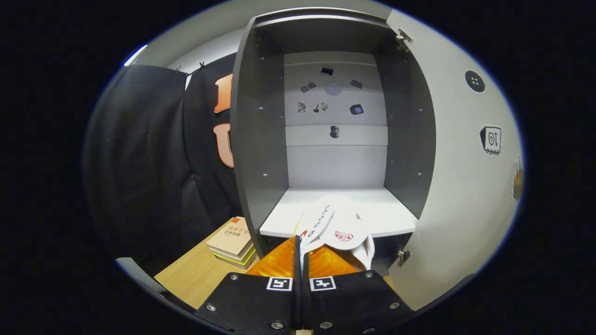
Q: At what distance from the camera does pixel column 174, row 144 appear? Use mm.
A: The depth is 731 mm.
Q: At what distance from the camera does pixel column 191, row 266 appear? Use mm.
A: The depth is 387 mm.
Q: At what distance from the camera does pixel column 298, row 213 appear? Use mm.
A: The depth is 333 mm.
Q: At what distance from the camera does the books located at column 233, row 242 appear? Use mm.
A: The depth is 461 mm.
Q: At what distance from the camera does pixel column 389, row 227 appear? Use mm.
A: The depth is 246 mm.
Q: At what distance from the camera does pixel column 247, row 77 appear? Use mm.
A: The depth is 217 mm.
